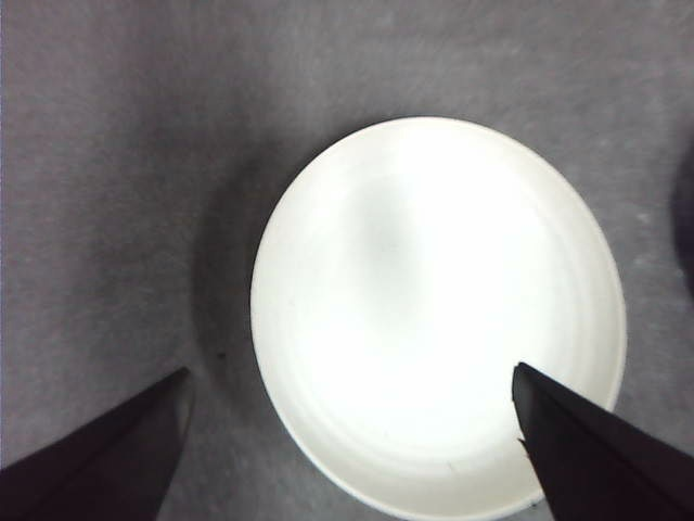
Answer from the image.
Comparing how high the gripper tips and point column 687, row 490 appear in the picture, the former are higher.
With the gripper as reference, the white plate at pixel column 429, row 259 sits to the right.
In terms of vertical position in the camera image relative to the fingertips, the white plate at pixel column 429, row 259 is further up.
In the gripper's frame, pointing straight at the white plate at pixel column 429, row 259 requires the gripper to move down.
